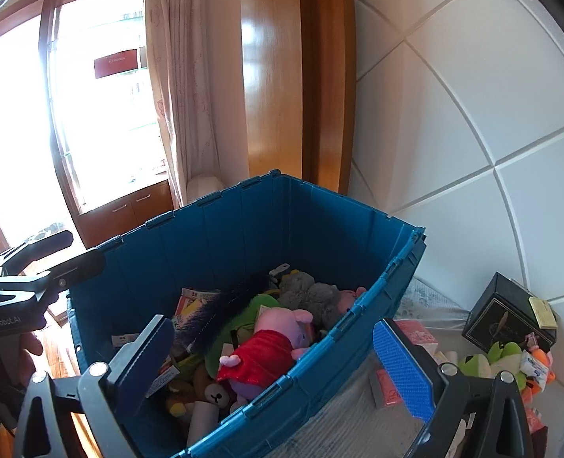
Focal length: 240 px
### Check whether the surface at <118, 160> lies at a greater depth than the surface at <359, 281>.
Yes.

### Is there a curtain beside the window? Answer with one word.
Yes

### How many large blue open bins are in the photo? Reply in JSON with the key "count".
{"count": 1}

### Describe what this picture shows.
A large blue bin holding stuffed toys and other items stands in a room near a bright window, with more toys and boxes to its right and black gripper parts at the edges of the view.

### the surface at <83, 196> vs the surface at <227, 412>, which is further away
The surface at <83, 196>.

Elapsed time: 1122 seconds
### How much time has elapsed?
The elapsed time is 1122 seconds.

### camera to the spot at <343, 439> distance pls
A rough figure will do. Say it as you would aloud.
Thirty-four centimetres.

